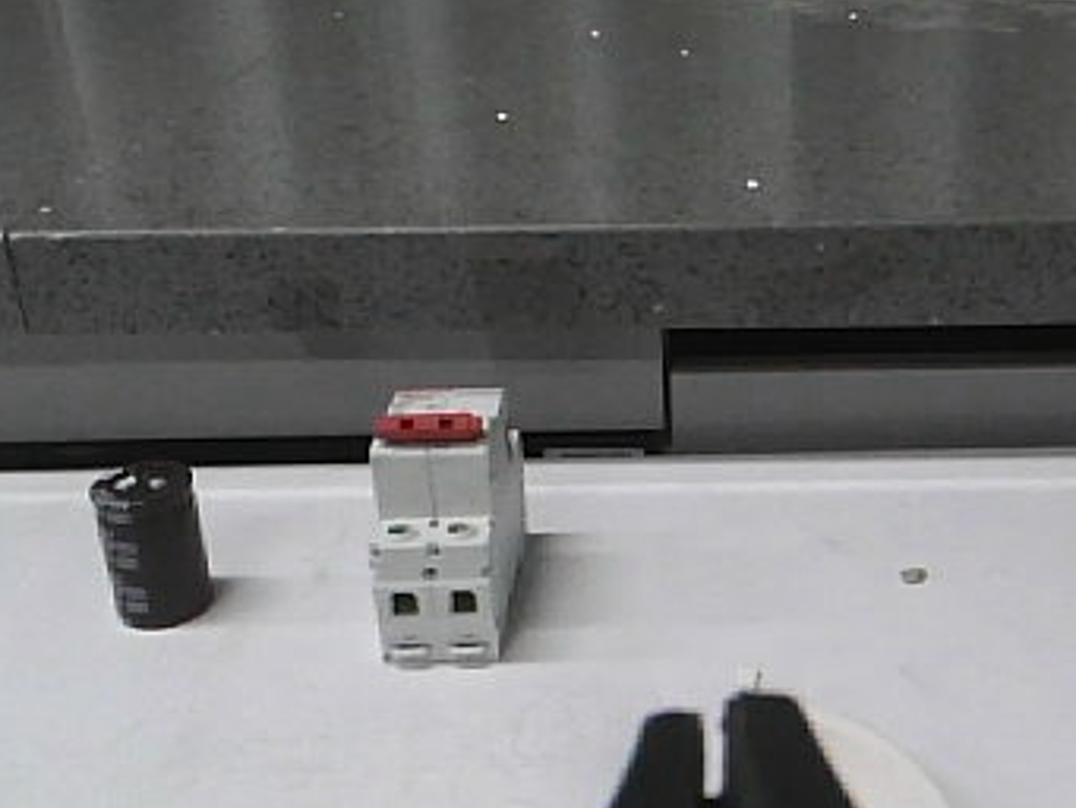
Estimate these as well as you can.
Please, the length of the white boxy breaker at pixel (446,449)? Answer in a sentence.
It comes to about 8.3 cm.

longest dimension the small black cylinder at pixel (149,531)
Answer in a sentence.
It measures roughly 5.3 cm.

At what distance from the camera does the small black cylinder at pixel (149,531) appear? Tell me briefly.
Maybe 48.4 cm.

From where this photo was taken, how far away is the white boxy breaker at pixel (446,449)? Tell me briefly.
45.9 cm.

